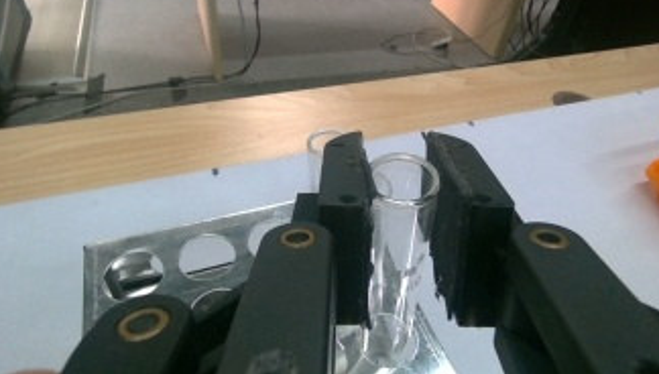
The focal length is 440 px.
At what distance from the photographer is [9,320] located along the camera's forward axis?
0.211m

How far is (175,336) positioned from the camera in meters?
0.060

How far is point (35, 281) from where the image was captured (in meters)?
0.226

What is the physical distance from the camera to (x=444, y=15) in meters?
2.097

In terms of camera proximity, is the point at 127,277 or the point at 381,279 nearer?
the point at 381,279

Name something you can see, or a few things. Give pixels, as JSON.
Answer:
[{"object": "clear glass tube", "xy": [399, 216]}]

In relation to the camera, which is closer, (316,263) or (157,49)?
(316,263)

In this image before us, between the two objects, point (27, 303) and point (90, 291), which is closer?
point (90, 291)

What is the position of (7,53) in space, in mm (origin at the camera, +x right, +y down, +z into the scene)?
(-955, -397, 1326)

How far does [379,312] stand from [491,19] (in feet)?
6.366

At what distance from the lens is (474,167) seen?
90mm

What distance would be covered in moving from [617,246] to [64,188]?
1.169 feet

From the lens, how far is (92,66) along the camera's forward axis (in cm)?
156.7

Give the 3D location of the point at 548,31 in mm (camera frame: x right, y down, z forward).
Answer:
(715, -508, 1382)

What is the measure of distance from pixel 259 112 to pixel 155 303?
313 mm

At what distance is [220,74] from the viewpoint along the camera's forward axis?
1558 millimetres

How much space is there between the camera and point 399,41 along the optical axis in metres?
1.875

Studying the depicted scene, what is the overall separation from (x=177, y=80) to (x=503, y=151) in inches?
56.09
